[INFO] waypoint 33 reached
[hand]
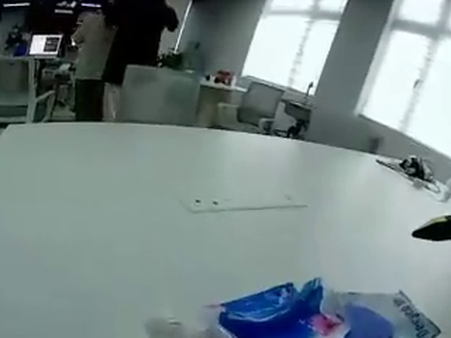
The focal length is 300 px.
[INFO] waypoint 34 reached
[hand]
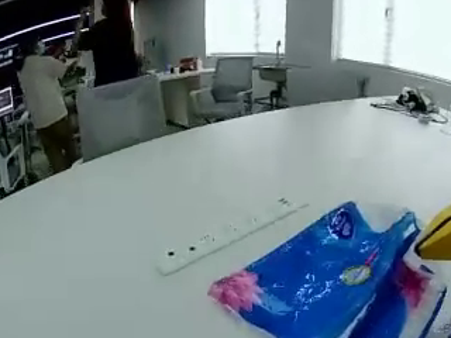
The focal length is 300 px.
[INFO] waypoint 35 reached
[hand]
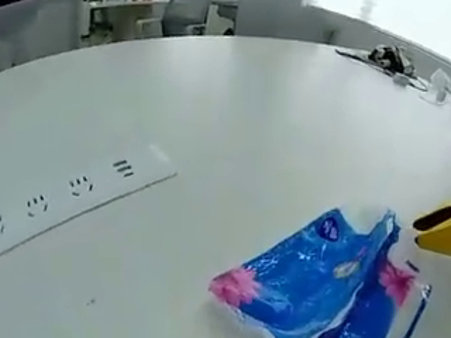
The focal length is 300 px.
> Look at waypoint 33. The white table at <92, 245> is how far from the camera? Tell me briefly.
Roughly 37.3 cm.
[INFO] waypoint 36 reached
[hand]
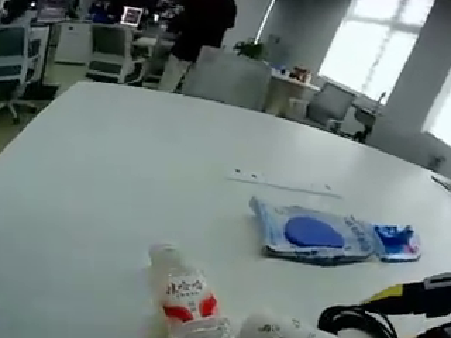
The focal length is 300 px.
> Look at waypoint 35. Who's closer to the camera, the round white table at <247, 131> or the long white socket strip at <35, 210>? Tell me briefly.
Going with the long white socket strip.
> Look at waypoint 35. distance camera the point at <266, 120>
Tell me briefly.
Roughly 37.2 cm from the viewpoint.
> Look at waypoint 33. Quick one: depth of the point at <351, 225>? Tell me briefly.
Estimated at 61.5 cm.
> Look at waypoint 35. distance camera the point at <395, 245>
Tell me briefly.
21.2 cm from the camera.
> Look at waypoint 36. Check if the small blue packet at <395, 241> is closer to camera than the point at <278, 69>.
Yes.
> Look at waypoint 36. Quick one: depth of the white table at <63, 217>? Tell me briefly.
I'd say 34.6 cm.
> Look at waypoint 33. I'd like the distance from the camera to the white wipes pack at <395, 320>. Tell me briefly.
Roughly 29.6 cm from the viewpoint.
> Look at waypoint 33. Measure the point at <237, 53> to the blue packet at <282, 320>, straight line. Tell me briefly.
521.0 cm or so.
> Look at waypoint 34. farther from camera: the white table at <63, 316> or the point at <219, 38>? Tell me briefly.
My answer is the point at <219, 38>.
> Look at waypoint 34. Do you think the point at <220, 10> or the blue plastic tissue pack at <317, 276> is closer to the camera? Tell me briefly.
Closer: the blue plastic tissue pack at <317, 276>
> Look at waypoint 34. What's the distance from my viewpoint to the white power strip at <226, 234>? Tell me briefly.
Depth: 46.0 cm.
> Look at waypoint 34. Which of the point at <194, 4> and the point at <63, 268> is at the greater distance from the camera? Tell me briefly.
The farther one is the point at <194, 4>.
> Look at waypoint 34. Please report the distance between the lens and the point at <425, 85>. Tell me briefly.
Roughly 195.8 cm from the viewpoint.
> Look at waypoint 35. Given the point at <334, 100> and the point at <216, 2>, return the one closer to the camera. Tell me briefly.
That's the point at <334, 100>.
